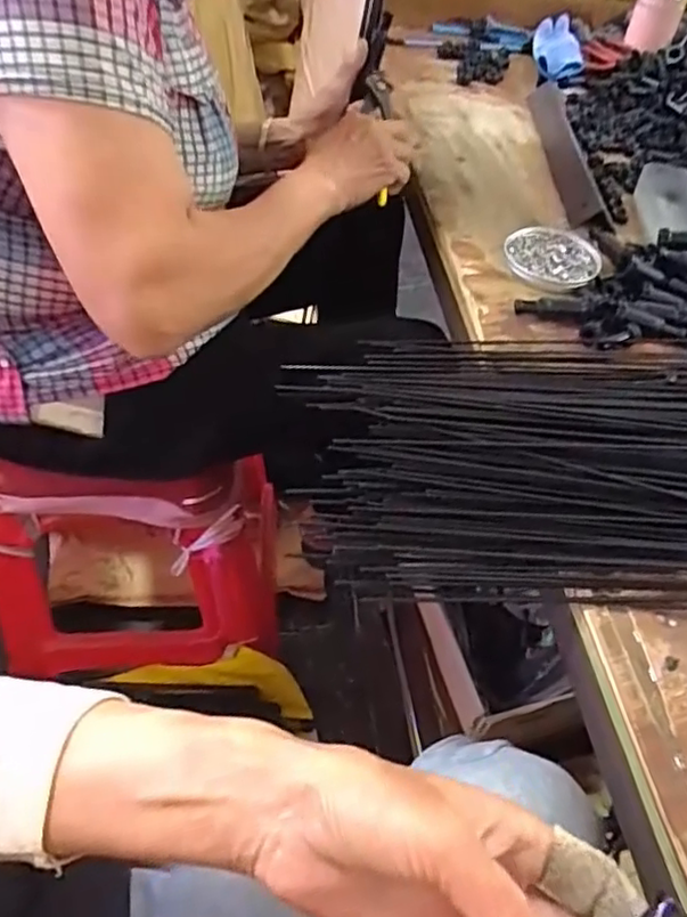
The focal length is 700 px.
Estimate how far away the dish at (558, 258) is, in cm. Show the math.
Edges: (503, 250), (602, 268)
Actual size ≈ 9.6 cm
Size in pixels = √((602 - 503)² + (268 - 250)²) = 101 px
Depth = focal length · actual size / size in pixels = 700 · 9.6 / 101 = 66.5 cm
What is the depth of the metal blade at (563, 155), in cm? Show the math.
Edges: (539, 85), (589, 221)
Actual size ≈ 17.0 cm
Size in pixels = √((589 - 539)² + (221 - 85)²) = 145 px
Depth = focal length · actual size / size in pixels = 700 · 17.0 / 145 = 82.1 cm
